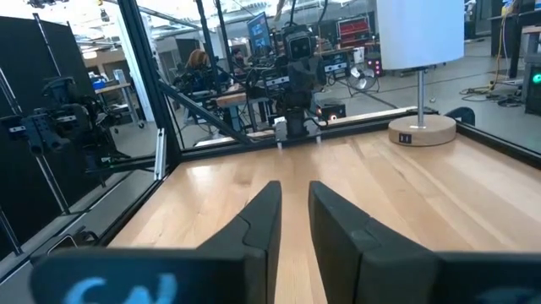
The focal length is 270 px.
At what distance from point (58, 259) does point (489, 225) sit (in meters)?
0.370

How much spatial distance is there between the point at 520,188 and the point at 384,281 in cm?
40.1

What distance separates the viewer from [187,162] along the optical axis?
604mm

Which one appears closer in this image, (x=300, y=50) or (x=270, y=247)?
(x=270, y=247)

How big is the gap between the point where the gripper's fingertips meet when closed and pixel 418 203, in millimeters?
291

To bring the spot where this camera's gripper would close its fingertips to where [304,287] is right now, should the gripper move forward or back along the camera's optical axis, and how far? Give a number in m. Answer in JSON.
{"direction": "forward", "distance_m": 0.151}

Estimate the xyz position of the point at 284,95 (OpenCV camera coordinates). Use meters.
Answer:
(0.030, -0.108, 0.538)

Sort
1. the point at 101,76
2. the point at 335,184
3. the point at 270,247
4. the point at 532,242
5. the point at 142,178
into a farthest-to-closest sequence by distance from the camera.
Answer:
the point at 101,76 > the point at 142,178 > the point at 335,184 > the point at 532,242 > the point at 270,247

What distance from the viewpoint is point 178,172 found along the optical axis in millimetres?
560

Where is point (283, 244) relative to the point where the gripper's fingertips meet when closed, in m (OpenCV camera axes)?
(0.006, 0.089, 0.207)

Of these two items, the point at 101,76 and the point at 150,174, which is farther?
the point at 101,76

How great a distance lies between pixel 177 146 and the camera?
603 millimetres

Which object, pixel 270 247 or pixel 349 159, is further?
pixel 349 159

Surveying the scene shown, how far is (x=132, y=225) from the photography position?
413 millimetres

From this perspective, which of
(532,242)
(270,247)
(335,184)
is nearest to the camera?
(270,247)

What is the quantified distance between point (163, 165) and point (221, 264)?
559mm

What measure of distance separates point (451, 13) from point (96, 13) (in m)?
3.140

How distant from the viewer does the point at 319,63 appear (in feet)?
1.672

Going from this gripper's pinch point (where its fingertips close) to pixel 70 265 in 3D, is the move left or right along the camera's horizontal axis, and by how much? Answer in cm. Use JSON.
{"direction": "left", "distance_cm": 3.6}

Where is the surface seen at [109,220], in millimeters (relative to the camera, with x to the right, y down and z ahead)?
(-259, 113, 443)

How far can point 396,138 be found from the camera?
48.4 cm

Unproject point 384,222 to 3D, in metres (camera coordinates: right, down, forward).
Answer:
(0.134, 0.083, 0.319)

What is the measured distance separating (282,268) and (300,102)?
33.6cm

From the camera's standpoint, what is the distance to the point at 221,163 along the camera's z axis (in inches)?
21.95

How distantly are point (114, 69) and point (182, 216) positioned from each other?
2.737 metres

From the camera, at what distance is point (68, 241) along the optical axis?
356 mm

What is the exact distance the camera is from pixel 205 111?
1.941ft
